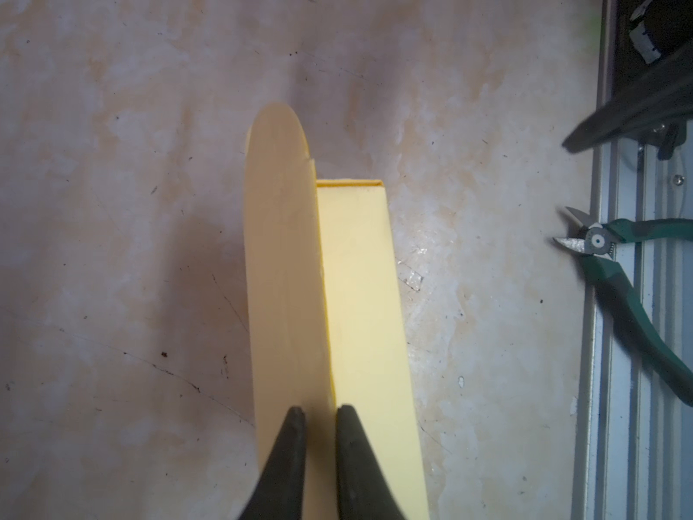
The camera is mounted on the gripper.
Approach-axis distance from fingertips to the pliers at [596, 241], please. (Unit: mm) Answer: 163 mm
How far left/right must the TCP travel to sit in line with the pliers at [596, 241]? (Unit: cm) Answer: right: 23.6 cm
